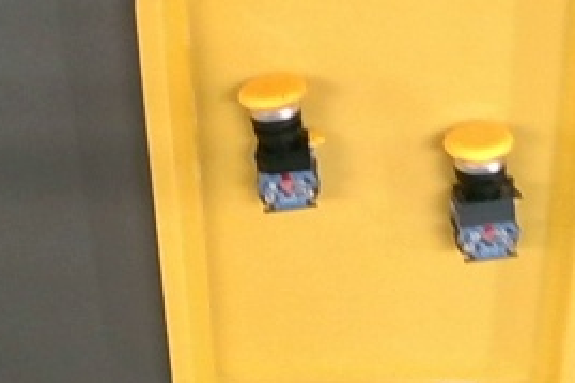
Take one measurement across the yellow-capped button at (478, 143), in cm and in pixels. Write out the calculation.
Real size ≈ 3.8 cm
Endpoints: (443, 143), (511, 143)
Size in the image = 511 - 443 = 68 px
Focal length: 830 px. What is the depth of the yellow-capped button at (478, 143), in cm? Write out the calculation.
Distance = focal length × real size / size in the image = 830 × 3.8 / 68 = 46.4 cm
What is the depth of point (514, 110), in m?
0.49
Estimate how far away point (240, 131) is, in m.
0.51
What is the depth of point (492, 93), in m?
0.49
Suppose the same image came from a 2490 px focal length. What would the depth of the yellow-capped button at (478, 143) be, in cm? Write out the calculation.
Distance = focal length × real size / size in the image = 2490 × 3.8 / 68 = 139.1 cm
